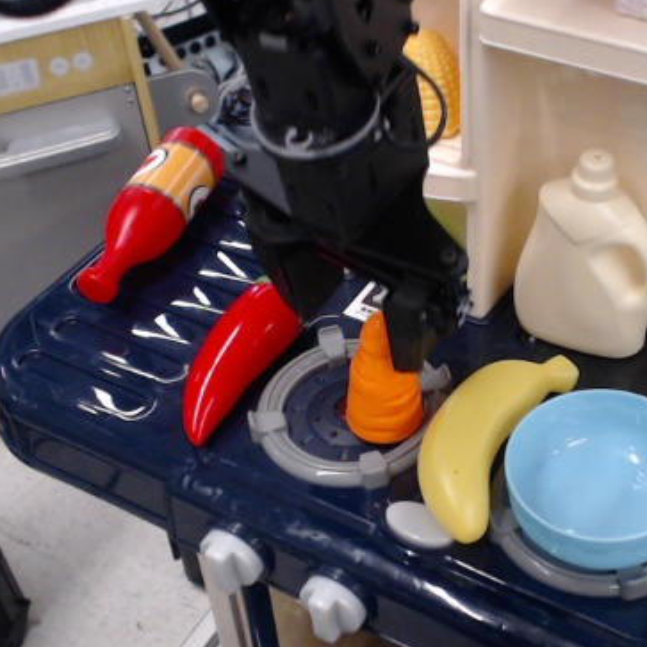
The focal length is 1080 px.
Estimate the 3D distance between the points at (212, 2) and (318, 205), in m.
0.074
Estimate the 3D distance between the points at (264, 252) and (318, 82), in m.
0.101
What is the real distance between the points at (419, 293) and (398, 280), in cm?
1.0
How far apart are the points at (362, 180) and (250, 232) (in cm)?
6.3
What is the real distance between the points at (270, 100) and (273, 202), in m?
0.057
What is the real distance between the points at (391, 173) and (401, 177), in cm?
0.7
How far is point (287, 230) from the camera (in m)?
0.391
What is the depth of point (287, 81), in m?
0.312
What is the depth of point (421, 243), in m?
0.358
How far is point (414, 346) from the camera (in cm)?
38.4
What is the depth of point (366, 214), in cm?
35.9
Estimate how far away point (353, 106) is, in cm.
32.7
